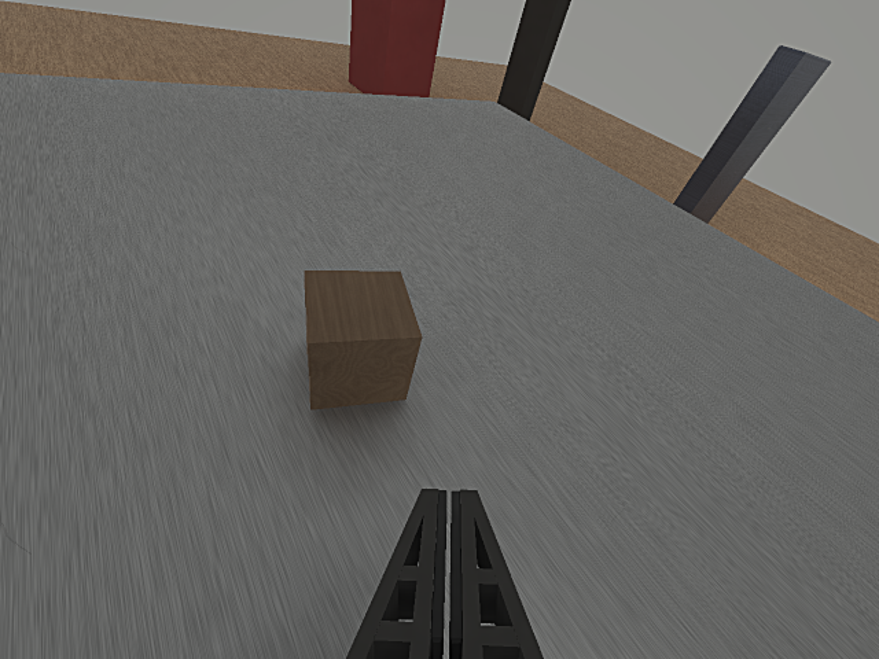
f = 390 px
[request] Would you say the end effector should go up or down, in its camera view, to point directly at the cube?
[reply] up
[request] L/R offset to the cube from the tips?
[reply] left 3.9 centimetres
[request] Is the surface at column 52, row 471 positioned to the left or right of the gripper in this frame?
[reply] left
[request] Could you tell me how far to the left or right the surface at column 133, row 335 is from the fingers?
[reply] left 15.9 centimetres
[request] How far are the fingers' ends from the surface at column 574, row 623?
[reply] 9.7 centimetres
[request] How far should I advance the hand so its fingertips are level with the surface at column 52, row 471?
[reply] 3.7 centimetres
